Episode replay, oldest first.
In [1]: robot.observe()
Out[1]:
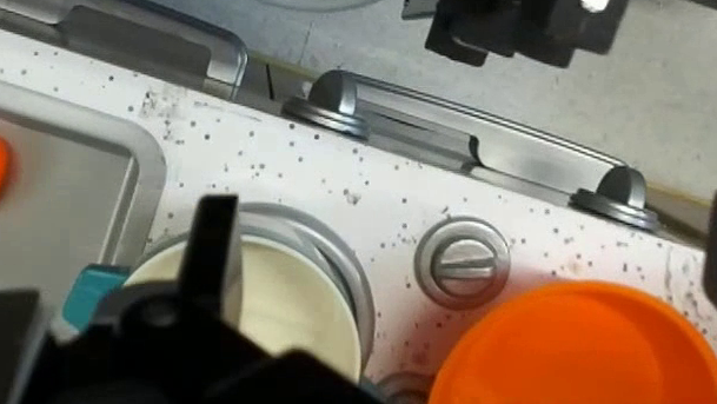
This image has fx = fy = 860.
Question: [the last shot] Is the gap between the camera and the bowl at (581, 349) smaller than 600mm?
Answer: Yes

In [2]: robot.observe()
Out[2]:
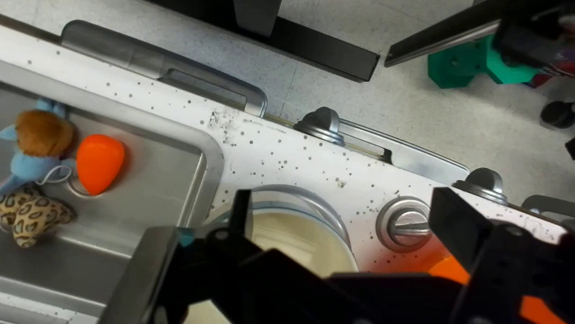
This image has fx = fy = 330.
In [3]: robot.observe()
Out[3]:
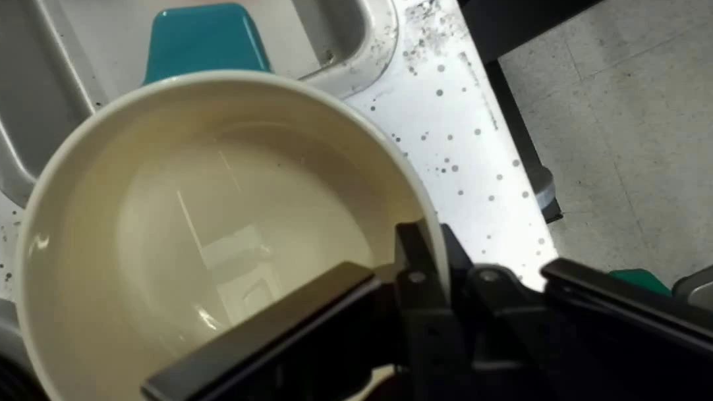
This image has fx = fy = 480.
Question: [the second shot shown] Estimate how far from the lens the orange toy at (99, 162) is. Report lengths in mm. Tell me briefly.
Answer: I'd say 315mm.

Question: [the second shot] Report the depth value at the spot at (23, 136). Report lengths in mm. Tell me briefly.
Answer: Maybe 290mm.

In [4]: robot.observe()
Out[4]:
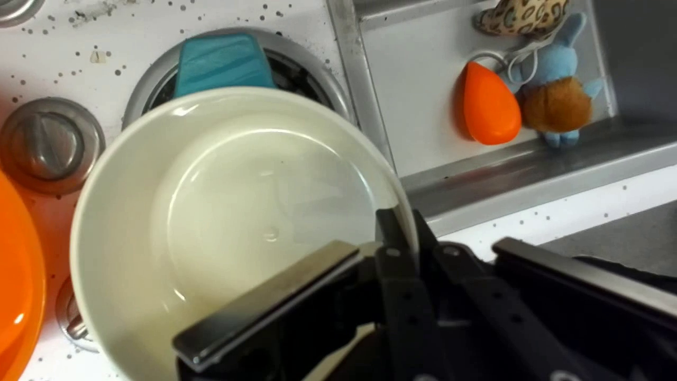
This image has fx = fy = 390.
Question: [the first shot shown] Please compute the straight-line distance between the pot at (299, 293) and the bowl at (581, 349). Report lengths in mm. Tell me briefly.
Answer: It's about 153mm.

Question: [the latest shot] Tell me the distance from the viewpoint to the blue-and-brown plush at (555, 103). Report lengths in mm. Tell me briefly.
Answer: I'd say 297mm.

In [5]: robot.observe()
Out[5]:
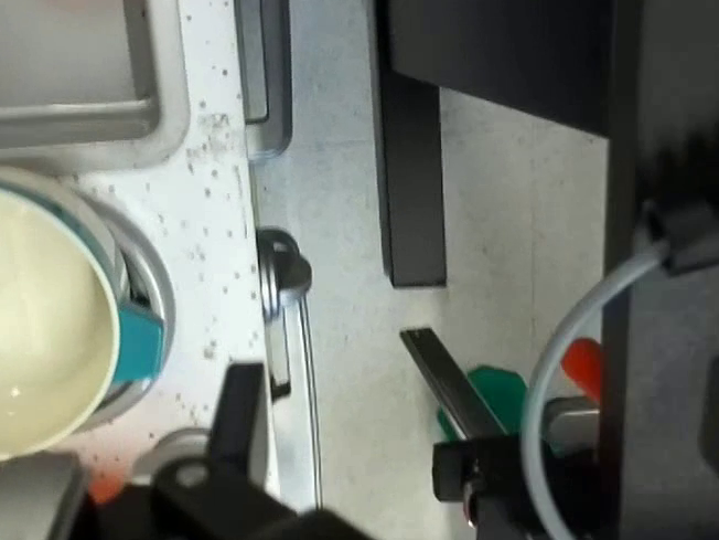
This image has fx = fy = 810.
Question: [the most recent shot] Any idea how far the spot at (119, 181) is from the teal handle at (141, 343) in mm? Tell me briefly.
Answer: Roughly 85mm.

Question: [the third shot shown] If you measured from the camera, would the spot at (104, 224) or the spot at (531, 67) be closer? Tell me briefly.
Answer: The closer one is the spot at (104, 224).

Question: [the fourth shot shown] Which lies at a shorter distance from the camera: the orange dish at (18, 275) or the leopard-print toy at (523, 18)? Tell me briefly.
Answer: The orange dish is closer.

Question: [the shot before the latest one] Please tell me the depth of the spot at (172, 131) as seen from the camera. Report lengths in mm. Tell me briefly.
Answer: I'd estimate 149mm.

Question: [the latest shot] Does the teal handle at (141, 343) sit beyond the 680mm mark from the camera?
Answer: No

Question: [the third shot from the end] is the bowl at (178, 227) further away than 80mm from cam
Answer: Yes

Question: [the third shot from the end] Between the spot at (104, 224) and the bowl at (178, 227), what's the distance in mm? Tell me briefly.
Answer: Around 24mm.

